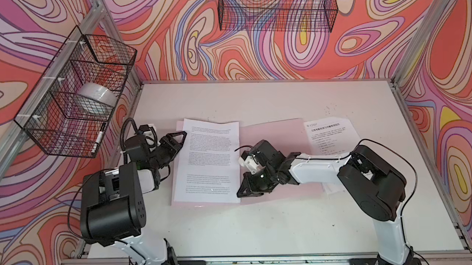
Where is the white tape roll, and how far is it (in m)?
(91, 96), 0.720 m
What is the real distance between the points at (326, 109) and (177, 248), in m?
0.748
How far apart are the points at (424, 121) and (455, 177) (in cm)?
25.0
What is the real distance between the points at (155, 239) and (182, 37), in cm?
76.6
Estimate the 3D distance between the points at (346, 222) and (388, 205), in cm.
38.7
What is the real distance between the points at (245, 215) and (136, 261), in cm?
36.2
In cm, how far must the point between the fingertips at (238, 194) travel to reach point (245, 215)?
6.7
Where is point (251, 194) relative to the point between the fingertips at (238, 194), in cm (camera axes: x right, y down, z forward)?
4.4, -3.0, -8.8
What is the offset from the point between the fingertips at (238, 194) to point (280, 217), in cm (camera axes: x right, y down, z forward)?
13.6, 5.9, -3.5
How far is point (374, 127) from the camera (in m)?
1.084
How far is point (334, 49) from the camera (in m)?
1.162
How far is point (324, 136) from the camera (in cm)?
104.4
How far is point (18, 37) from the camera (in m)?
0.649
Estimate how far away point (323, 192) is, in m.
0.902
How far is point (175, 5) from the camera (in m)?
1.004
